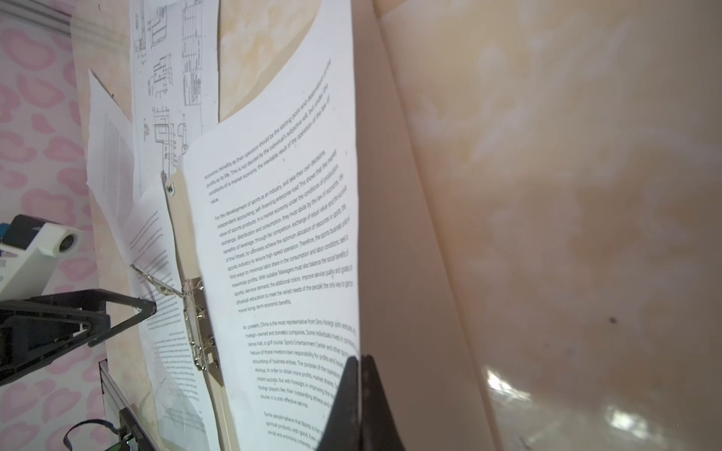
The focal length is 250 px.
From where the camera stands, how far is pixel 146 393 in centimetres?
40.1

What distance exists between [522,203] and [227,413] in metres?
0.286

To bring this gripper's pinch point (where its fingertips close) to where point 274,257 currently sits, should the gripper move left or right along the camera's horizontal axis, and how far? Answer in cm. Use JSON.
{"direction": "left", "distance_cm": 5.5}

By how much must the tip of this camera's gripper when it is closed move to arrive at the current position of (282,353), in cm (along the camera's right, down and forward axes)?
(-5.0, 3.0, 7.7)

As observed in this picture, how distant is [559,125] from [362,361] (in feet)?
0.324

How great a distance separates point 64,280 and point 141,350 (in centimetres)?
37.6

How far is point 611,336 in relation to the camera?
79mm

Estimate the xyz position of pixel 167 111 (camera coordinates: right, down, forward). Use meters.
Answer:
(-0.198, -0.112, 0.261)

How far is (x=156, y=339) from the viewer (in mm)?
344

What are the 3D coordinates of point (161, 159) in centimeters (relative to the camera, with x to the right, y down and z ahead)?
(-21.9, -7.0, 28.1)

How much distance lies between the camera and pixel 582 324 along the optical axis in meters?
0.083

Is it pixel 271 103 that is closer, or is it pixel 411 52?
pixel 411 52

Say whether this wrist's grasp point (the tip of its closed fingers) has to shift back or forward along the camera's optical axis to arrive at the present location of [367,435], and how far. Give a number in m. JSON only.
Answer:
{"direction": "back", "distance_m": 0.034}

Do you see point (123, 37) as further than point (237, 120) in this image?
Yes

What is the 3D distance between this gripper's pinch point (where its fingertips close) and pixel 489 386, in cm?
5.5

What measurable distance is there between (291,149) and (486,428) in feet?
0.520

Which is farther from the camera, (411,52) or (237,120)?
(237,120)

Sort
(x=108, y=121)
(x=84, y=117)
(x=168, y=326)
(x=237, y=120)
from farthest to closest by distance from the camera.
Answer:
1. (x=84, y=117)
2. (x=108, y=121)
3. (x=168, y=326)
4. (x=237, y=120)

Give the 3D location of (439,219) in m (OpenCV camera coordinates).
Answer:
(0.034, -0.003, 0.107)

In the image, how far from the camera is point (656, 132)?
7.1 cm

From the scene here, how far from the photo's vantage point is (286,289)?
0.163m

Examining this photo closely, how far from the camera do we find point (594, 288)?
0.265 feet

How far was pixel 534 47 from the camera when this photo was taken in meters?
0.084

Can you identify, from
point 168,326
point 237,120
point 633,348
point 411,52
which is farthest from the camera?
point 168,326

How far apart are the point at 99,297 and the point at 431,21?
1.475ft

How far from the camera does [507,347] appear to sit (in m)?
0.097

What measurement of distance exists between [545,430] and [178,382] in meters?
0.377
